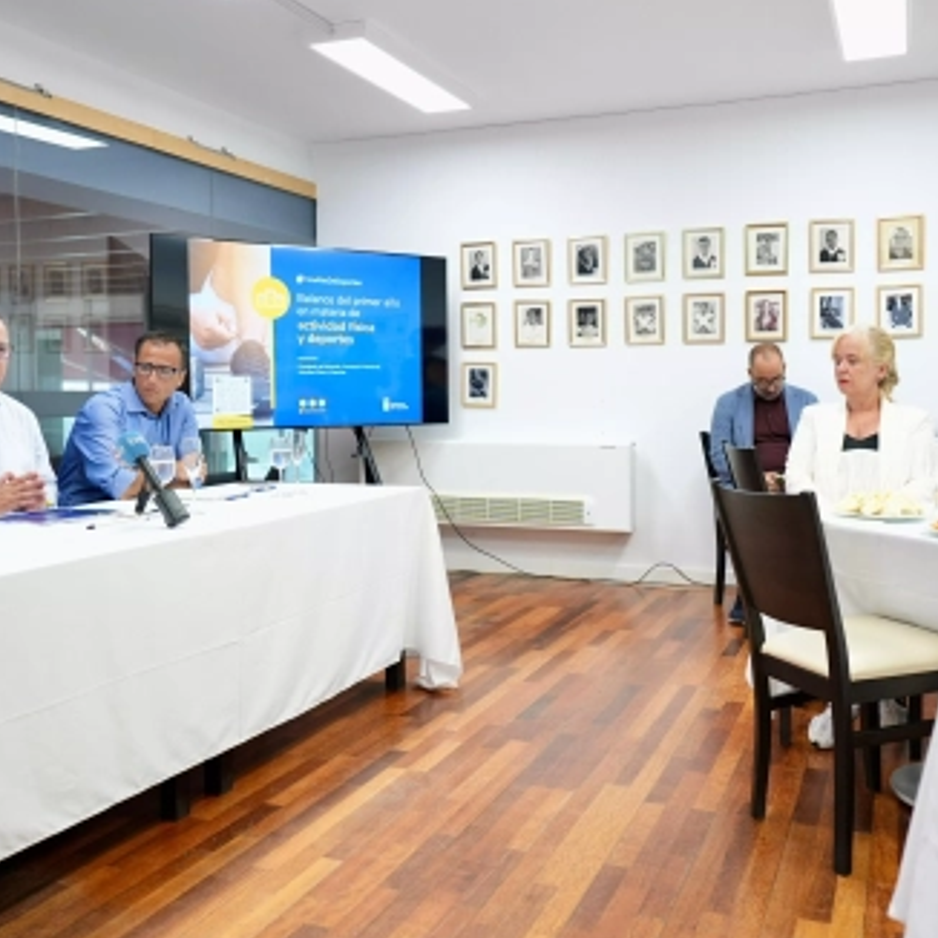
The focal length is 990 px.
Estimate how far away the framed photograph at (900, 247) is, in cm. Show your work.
Edges: (900, 216), (900, 271)
True span: about 30.5 cm
Span in the image = 271 - 216 = 55 px
Distance from the camera = focal length * true span / span in the image = 990 * 30.5 / 55 = 549.0 cm
